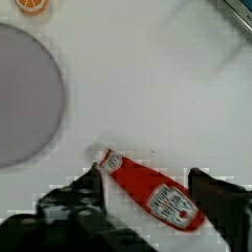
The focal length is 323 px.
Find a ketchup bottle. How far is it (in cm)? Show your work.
Pixel: (150, 191)
Edge pixels: (102, 159), (202, 222)
Apparent size = sqrt((202 - 102)**2 + (222 - 159)**2) = 118 px
Real size ~ 19.4 cm
Depth = focal length * real size / apparent size = 323 * 19.4 / 118 = 53.1 cm
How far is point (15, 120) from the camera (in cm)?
55.0
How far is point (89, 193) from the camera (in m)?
0.131
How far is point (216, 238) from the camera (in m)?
0.581
